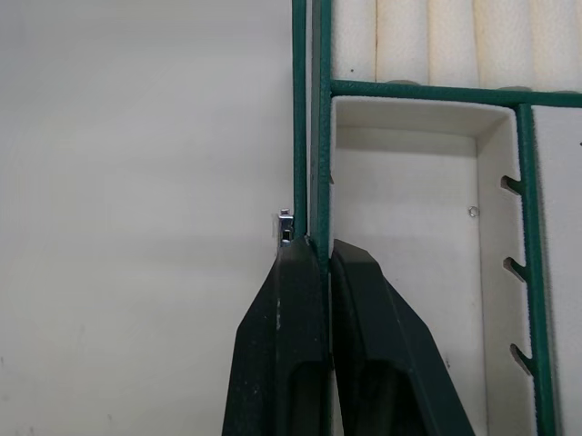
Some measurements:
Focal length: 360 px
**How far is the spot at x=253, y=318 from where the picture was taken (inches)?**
2.7 in

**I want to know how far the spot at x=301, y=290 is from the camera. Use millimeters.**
68 mm

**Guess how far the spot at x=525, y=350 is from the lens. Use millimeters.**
93 mm

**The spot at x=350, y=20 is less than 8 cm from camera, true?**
No

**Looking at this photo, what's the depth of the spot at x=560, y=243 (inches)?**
3.7 in

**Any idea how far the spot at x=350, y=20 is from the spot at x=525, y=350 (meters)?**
0.103 m

